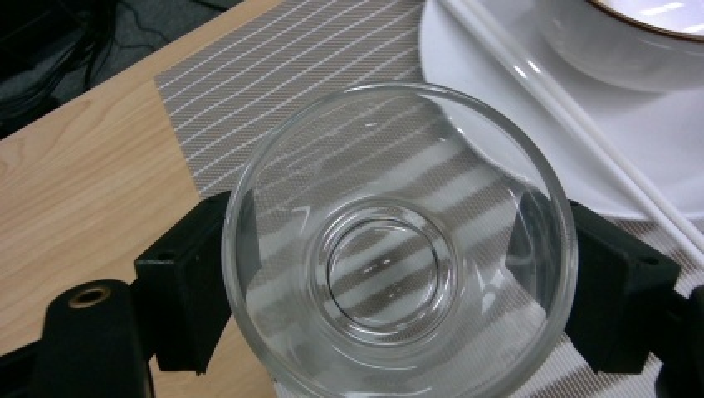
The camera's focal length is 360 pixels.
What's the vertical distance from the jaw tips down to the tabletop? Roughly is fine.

About 3 in

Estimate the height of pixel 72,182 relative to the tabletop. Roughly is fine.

About 0 in

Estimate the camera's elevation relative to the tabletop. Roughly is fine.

About 7 in

